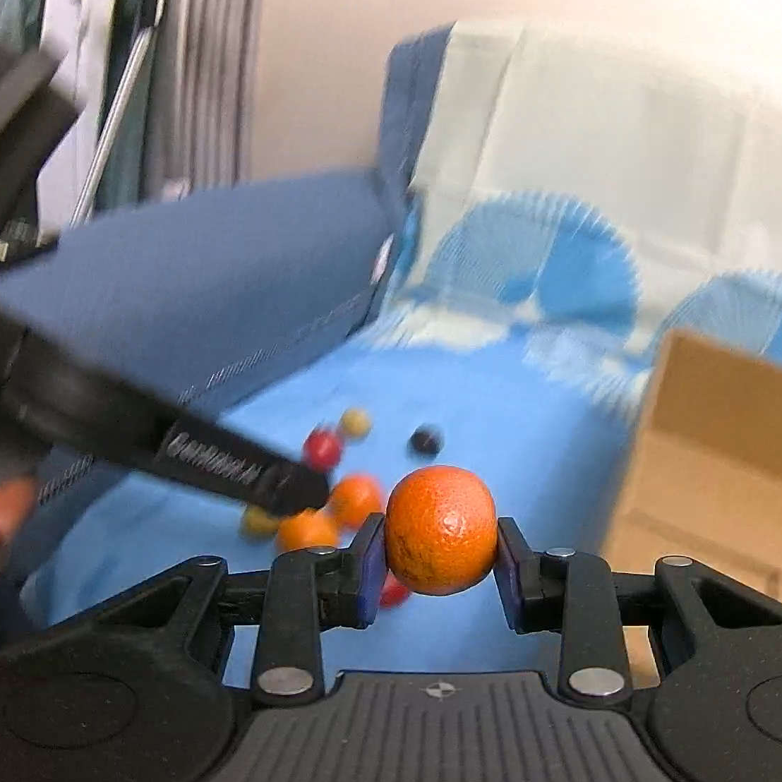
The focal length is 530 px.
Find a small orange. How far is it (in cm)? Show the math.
Position in the image: (441, 521)
Endpoints: (440, 465), (440, 595)
Apparent size = 595 - 465 = 130 px
Physical size: about 3.3 cm
Distance = focal length * physical size / apparent size = 530 * 3.3 / 130 = 13.5 cm
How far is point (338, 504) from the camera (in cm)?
34.7
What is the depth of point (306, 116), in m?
0.888
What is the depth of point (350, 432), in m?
0.440
